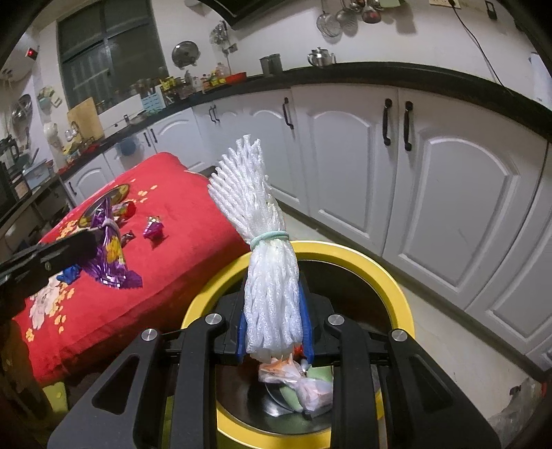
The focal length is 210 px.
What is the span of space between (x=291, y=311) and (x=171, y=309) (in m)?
0.218

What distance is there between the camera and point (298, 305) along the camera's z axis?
9.1 cm

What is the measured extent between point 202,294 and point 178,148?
1.628 m

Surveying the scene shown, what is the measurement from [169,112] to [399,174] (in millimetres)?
1671

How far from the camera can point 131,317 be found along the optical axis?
20.5cm

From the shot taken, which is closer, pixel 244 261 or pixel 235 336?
pixel 235 336

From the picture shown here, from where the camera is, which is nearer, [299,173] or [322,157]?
[322,157]

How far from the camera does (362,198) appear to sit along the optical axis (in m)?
0.660

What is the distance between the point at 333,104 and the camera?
0.535 meters

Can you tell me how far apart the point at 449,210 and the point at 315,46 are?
3.827 feet

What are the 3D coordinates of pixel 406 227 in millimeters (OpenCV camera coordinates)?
(402, 2, 555)

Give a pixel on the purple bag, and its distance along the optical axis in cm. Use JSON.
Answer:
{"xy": [110, 256], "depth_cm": 10.3}

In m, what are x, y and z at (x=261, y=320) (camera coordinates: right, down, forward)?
(-0.005, 0.037, 0.078)

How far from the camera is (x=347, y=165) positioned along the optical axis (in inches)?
25.13

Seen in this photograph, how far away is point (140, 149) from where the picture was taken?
4.426 feet

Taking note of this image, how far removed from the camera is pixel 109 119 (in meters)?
1.420

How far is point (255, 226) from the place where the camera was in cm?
12.8

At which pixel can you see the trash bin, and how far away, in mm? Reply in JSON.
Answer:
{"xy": [397, 287], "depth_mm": 209}

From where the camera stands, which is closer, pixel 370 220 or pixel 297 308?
pixel 297 308
